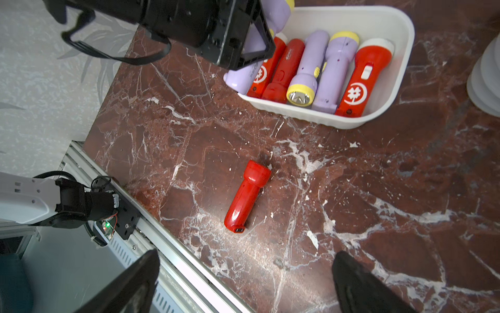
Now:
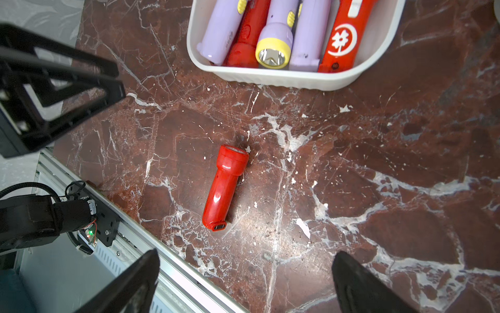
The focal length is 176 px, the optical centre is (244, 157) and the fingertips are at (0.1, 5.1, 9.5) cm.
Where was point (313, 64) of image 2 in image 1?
[331, 108]
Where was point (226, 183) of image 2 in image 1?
[250, 193]
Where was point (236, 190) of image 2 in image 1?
[256, 200]
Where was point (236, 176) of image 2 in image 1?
[259, 188]
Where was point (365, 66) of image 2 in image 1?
[373, 116]
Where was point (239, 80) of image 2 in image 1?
[269, 110]
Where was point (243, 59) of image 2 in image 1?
[275, 95]
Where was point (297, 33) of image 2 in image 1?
[321, 83]
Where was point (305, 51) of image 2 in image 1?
[327, 98]
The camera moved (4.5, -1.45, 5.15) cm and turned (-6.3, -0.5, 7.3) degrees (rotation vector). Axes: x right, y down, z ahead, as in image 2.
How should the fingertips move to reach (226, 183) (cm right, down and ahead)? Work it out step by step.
Same point in image 1: (250, 193)
Lens distortion: small
Without the rotation = (250, 193) rotated by (6.3, 0.5, -7.3) degrees = (255, 172)
Shift in x = 255 - 226 = 29 px
Pixels from centre = 255 - 244 = 11 px
Depth = (focal length * move right - pixels from centre * move ahead) / shift = (176 * 4.5 - 11 * 5.15) / 29 = (792 - 56.65) / 29 = 735.35 / 29 = 25.4 cm
Right of the camera: about -2.5 cm
Down from the camera: about 3.5 cm
Offset = (right, down, depth) - fingertips = (-2.5, 3.5, 25.4) - (0.1, 5.1, 9.5) = (-2.6, -1.6, 15.9) cm
Would closing now pinch that exact spot? no
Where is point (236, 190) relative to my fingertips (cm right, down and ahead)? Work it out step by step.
Same point in image 1: (256, 200)
Lens distortion: small
Without the rotation = (256, 200) rotated by (6.3, 0.5, -7.3) degrees = (261, 178)
Shift in x = 261 - 236 = 25 px
Pixels from centre = 261 - 244 = 17 px
Depth = (focal length * move right - pixels from centre * move ahead) / shift = (176 * 4.5 - 17 * 5.15) / 25 = (792 - 87.55) / 25 = 704.45 / 25 = 28.2 cm
Right of the camera: about -1.2 cm
Down from the camera: about 4.9 cm
Offset = (right, down, depth) - fingertips = (-1.2, 4.9, 28.2) - (0.1, 5.1, 9.5) = (-1.3, -0.2, 18.7) cm
Would closing now pinch that exact spot? no
